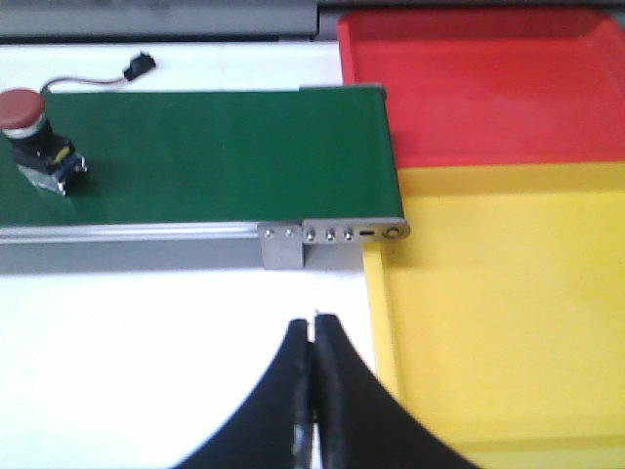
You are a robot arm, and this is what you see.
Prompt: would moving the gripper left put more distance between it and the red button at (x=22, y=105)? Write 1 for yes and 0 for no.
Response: 0

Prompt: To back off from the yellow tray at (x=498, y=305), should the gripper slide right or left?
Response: left

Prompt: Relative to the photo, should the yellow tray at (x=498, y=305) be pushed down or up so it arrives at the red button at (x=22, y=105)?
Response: up

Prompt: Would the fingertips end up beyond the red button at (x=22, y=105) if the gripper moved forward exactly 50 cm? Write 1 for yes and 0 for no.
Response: 1

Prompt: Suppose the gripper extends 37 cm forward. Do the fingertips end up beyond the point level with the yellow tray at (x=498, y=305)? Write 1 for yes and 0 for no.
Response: 1

